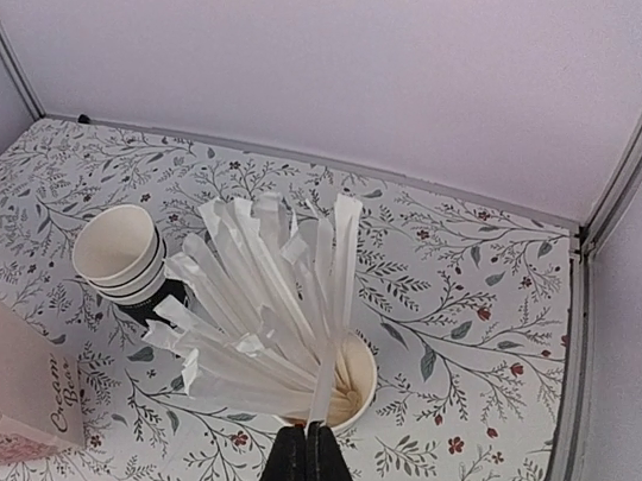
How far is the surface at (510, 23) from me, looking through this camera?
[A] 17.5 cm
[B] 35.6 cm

B

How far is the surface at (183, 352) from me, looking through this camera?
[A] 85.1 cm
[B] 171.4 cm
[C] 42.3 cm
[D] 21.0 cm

D

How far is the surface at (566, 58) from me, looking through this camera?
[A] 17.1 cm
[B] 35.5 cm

B

